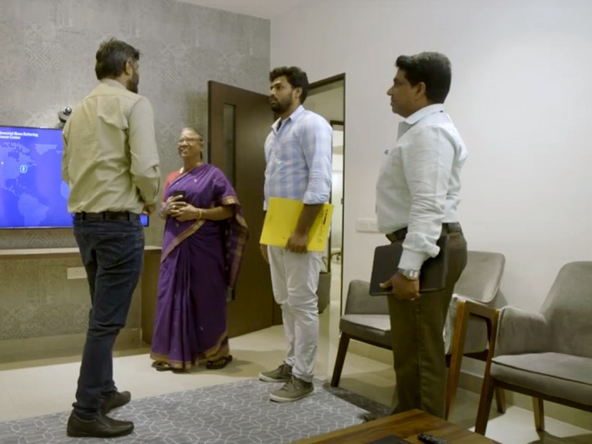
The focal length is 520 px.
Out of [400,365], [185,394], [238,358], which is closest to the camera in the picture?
[400,365]

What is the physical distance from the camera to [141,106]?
201 cm

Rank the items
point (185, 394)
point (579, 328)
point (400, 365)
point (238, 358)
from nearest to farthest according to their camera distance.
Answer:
point (400, 365) < point (579, 328) < point (185, 394) < point (238, 358)

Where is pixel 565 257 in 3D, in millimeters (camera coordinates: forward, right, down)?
(2359, 1203, 160)

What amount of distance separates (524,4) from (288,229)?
1.55m

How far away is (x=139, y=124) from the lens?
1.97 metres

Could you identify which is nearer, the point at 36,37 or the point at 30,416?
the point at 30,416

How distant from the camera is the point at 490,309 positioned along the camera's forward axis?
2228 millimetres

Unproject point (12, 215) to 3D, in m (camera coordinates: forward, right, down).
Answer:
(3.26, -1.80, -0.04)

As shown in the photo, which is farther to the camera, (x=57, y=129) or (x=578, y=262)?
(x=57, y=129)

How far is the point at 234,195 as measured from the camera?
3099 millimetres

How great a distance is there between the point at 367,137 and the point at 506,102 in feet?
3.19

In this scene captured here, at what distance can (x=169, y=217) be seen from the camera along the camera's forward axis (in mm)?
3024

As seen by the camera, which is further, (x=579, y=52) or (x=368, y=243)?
(x=368, y=243)

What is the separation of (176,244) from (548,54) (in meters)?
2.13

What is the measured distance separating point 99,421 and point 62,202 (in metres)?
1.86

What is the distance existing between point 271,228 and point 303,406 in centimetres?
83

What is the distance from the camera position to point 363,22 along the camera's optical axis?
342cm

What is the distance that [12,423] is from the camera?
211 centimetres

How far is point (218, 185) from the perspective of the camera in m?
3.06

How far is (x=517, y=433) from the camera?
2.21 m

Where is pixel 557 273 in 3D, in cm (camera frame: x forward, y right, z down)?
(236, 117, 23)

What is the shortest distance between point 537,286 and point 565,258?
0.61 ft
